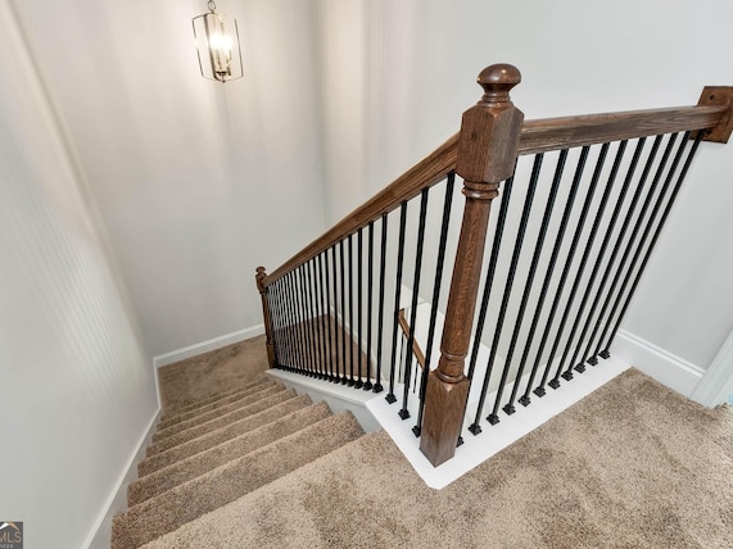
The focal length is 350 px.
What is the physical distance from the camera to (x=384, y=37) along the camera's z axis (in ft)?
8.29

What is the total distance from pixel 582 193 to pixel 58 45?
3.50 meters

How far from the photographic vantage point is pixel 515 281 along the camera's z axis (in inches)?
84.5

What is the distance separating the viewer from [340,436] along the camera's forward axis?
4.99 ft

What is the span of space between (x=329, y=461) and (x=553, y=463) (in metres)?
0.75

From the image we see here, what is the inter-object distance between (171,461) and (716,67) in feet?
9.73

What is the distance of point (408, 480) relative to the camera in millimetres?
1111

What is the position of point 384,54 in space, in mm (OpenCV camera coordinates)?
(126, -1632, 2575)

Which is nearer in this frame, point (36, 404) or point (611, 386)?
point (36, 404)

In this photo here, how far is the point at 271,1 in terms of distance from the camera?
2958 millimetres

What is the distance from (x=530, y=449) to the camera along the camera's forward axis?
1226 mm

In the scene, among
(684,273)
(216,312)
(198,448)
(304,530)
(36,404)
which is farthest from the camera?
(216,312)

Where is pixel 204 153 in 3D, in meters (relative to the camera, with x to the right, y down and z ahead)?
(-1.51, -1.13, 3.16)

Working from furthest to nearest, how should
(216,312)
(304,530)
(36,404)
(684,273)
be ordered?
(216,312), (684,273), (36,404), (304,530)

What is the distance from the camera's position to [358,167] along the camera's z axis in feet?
10.6

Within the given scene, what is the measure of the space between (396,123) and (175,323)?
3.01 m

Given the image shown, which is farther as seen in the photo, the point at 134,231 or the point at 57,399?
the point at 134,231

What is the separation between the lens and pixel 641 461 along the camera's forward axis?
1219mm

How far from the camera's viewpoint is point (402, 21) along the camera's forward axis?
2.33 metres

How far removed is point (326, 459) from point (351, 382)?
0.64m

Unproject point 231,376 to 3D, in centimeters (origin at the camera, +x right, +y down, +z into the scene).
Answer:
(-148, 112, 372)

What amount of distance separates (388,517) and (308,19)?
12.4 ft

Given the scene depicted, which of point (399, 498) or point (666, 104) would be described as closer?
point (399, 498)
